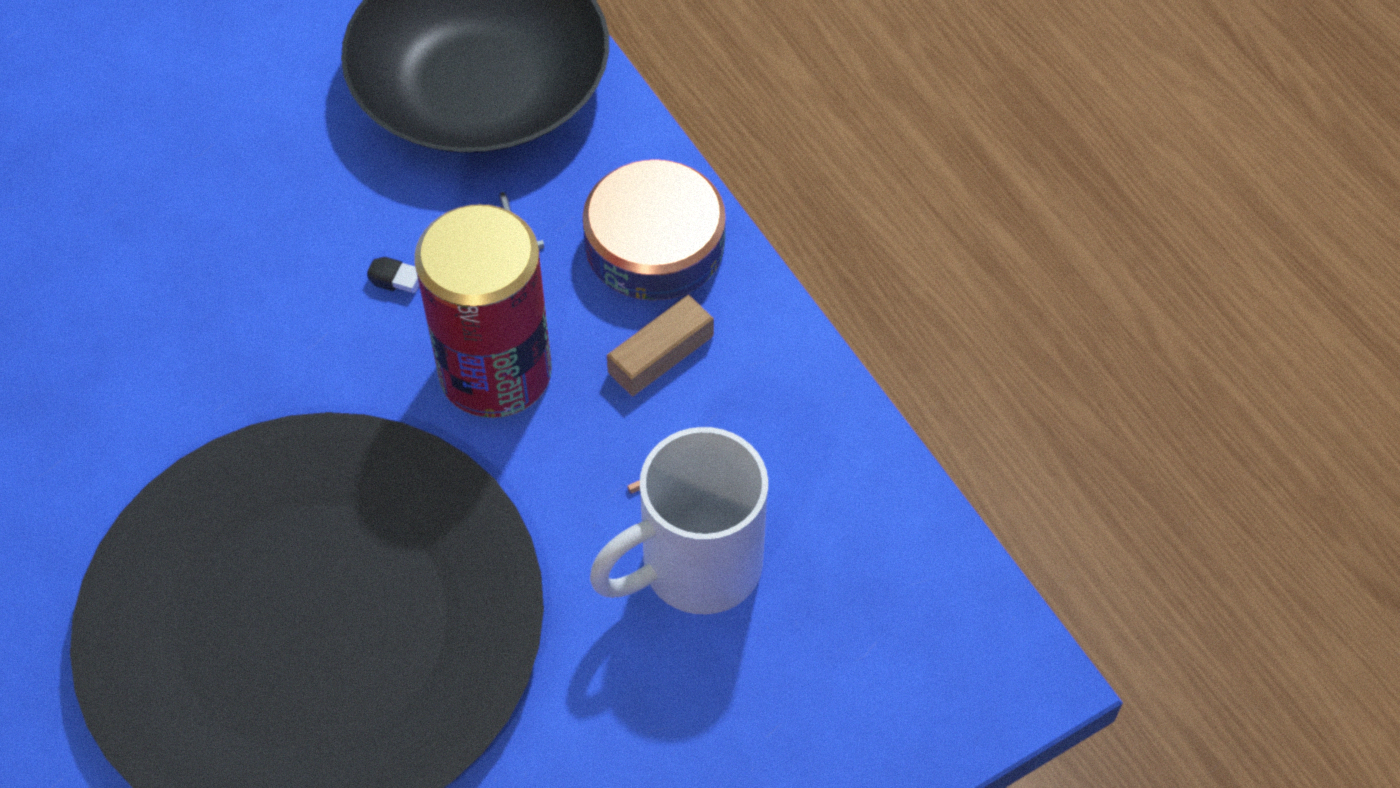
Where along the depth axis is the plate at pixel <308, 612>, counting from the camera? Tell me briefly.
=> Depth: 105.8 centimeters.
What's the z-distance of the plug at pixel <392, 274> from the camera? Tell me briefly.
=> It's 116.4 centimeters away.
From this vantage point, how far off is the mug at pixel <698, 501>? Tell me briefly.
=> About 108.4 centimeters from the camera.
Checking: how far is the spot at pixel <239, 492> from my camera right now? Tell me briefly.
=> Its depth is about 109.0 centimeters.
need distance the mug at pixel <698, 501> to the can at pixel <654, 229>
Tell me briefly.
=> About 17.3 centimeters, straight-line.
